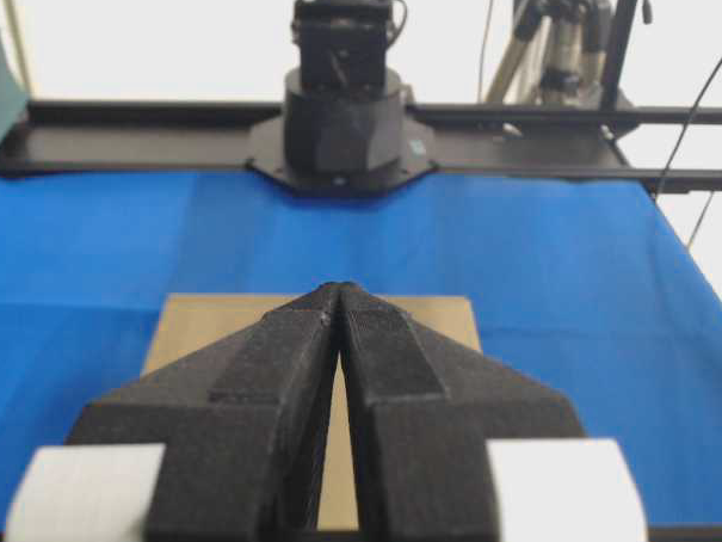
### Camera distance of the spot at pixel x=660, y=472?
The range from the camera to the spot at pixel x=660, y=472 is 442 mm.

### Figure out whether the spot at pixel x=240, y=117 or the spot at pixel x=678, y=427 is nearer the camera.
Of the spot at pixel x=678, y=427 and the spot at pixel x=240, y=117, the shallower in depth is the spot at pixel x=678, y=427.

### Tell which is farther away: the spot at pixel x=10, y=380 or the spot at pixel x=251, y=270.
Between the spot at pixel x=10, y=380 and the spot at pixel x=251, y=270, the more distant from the lens is the spot at pixel x=251, y=270.

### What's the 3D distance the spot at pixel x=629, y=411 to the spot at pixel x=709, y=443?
distance from the spot at pixel x=629, y=411 to the spot at pixel x=709, y=443 is roughly 50 mm

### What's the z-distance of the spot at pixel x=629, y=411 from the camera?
The spot at pixel x=629, y=411 has a depth from the camera of 488 mm.

